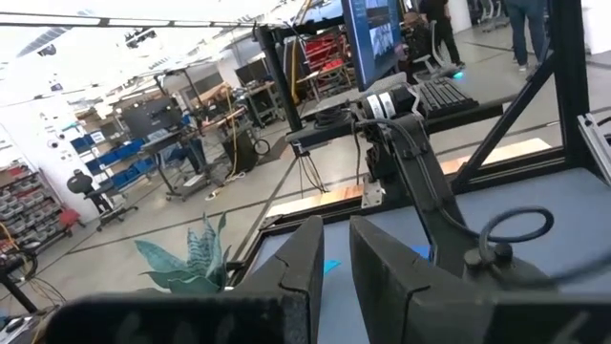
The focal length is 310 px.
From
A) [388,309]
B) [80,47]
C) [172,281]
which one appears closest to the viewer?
[388,309]

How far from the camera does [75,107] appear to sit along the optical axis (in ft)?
15.27

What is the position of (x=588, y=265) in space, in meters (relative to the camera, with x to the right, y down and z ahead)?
(0.382, 0.123, 0.417)

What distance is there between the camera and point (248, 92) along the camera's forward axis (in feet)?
16.57

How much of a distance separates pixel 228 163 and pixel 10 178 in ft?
9.81

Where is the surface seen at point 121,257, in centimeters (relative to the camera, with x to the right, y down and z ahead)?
(-219.9, 97.1, 361.6)

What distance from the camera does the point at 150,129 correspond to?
4.64m

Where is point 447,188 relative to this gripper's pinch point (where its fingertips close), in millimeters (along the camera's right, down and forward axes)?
(141, -4, 225)

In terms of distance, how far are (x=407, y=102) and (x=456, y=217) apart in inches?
6.77

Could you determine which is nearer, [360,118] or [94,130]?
[360,118]

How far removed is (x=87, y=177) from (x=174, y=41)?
2527 millimetres

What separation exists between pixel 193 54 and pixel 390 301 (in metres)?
5.60

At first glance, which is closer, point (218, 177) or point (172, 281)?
point (172, 281)

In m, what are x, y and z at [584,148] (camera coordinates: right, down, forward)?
(0.527, -0.051, 0.582)

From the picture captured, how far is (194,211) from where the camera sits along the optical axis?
4.09m

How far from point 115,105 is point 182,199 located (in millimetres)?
1808

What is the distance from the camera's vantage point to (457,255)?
12.20 inches

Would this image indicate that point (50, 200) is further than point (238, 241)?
Yes

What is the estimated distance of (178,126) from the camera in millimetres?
4735

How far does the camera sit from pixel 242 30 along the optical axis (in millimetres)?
5049

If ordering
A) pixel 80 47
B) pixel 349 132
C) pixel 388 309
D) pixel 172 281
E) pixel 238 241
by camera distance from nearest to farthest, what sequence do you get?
pixel 388 309
pixel 172 281
pixel 349 132
pixel 238 241
pixel 80 47

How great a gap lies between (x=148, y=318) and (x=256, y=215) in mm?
3234

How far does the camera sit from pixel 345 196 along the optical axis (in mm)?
866

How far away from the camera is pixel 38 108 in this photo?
444.4 cm

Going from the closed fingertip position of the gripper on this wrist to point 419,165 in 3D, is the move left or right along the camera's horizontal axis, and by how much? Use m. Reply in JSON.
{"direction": "right", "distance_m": 0.115}

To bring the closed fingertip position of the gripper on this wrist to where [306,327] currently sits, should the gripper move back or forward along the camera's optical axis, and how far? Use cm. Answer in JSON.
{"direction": "back", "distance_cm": 5.4}

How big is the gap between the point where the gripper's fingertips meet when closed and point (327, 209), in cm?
73.7
